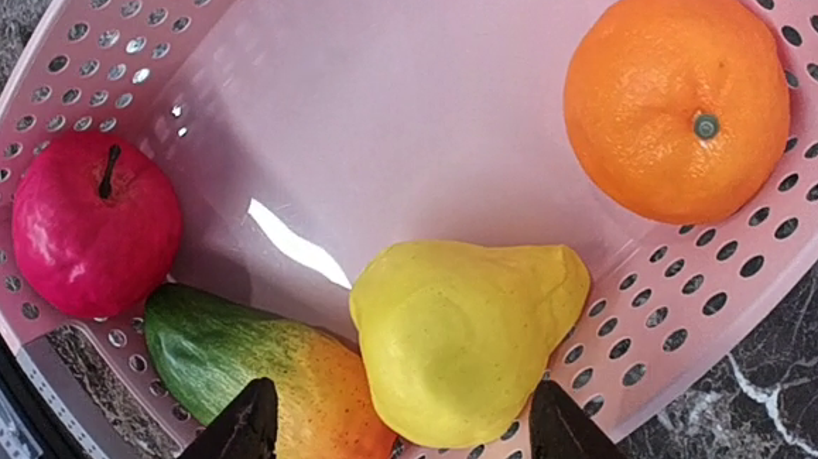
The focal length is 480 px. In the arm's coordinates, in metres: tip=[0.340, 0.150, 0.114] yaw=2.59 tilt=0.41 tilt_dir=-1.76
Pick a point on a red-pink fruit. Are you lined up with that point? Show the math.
Red-pink fruit: pixel (93, 223)
Going straight down, the gripper lands at: (423, 342)
Offset right in the picture ≈ -0.119 m
Offset up in the picture ≈ 0.027 m
Picture right, in the arm's axes = (cos(yaw), sin(yaw)) = (cos(2.59), sin(2.59)) = (-0.852, 0.524)
Picture up, in the arm's axes = (-sin(yaw), cos(yaw)) = (-0.524, -0.852)
Move = offset right × picture right + offset up × picture up = -0.119 × (-0.852, 0.524) + 0.027 × (-0.524, -0.852) = (0.087, -0.085) m
Goal = tip + move = (0.340, 0.150) + (0.087, -0.085) = (0.427, 0.065) m
Length of the move = √(0.087² + (-0.085)²) = 0.122 m
Lined up (within 0.02 m)? 0.122 ≥ 0.02, so no
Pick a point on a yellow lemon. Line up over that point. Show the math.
Yellow lemon: pixel (466, 336)
Going straight down, the gripper lands at: (423, 342)
Offset right in the picture ≈ 0.011 m
Offset up in the picture ≈ 0.001 m
Picture right, in the arm's axes = (cos(yaw), sin(yaw)) = (cos(2.59), sin(2.59)) = (-0.852, 0.524)
Picture up, in the arm's axes = (-sin(yaw), cos(yaw)) = (-0.524, -0.852)
Move = offset right × picture right + offset up × picture up = 0.011 × (-0.852, 0.524) + 0.001 × (-0.524, -0.852) = (-0.010, 0.005) m
Goal = tip + move = (0.340, 0.150) + (-0.010, 0.005) = (0.330, 0.155) m
Length of the move = √((-0.010)² + 0.005²) = 0.011 m
Lined up to begin with (within 0.02 m)? 0.011 < 0.02, so yes
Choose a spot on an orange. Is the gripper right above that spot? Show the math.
Orange: pixel (677, 103)
Going straight down, the gripper lands at: (423, 342)
Offset right in the picture ≈ 0.066 m
Offset up in the picture ≈ 0.064 m
Picture right, in the arm's axes = (cos(yaw), sin(yaw)) = (cos(2.59), sin(2.59)) = (-0.852, 0.524)
Picture up, in the arm's axes = (-sin(yaw), cos(yaw)) = (-0.524, -0.852)
Move = offset right × picture right + offset up × picture up = 0.066 × (-0.852, 0.524) + 0.064 × (-0.524, -0.852) = (-0.090, -0.020) m
Goal = tip + move = (0.340, 0.150) + (-0.090, -0.020) = (0.250, 0.130) m
Length of the move = √((-0.090)² + (-0.020)²) = 0.092 m
Lined up (within 0.02 m)? 0.092 ≥ 0.02, so no
